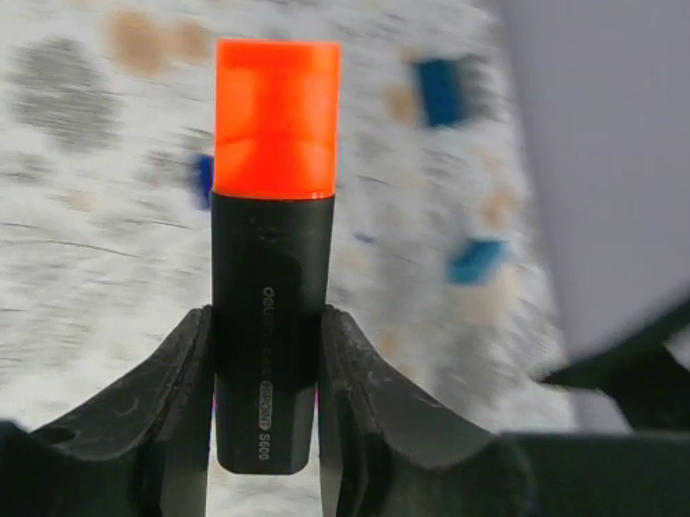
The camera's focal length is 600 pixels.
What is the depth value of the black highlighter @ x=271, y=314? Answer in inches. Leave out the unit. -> 5.2
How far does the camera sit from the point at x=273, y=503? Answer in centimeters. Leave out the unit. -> 38.0
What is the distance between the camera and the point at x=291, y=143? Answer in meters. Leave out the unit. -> 0.120
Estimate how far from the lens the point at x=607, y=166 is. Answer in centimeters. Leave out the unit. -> 70.6
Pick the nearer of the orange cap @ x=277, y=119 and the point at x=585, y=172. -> orange cap @ x=277, y=119
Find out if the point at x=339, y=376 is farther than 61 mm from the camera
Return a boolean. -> True
